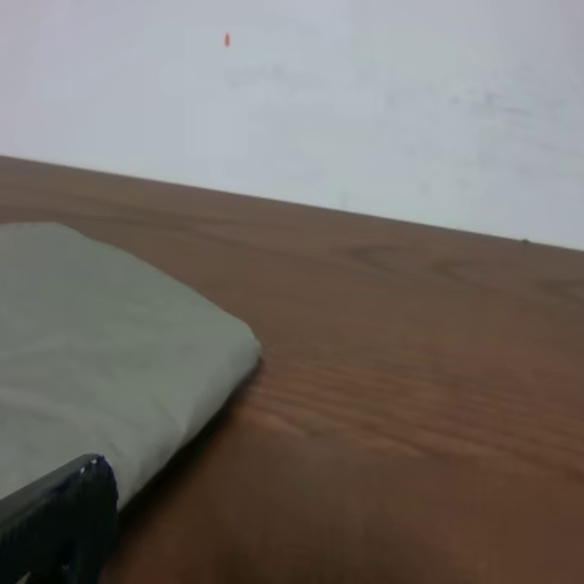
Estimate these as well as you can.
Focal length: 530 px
(1) What's the along-axis gap between the gripper tips and the white cloth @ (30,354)?
Solution: Approximately 14.4 centimeters.
(2) How far apart sideways are the gripper tips and the white cloth, and in what direction?
Solution: Close to 15.8 centimeters to the left.
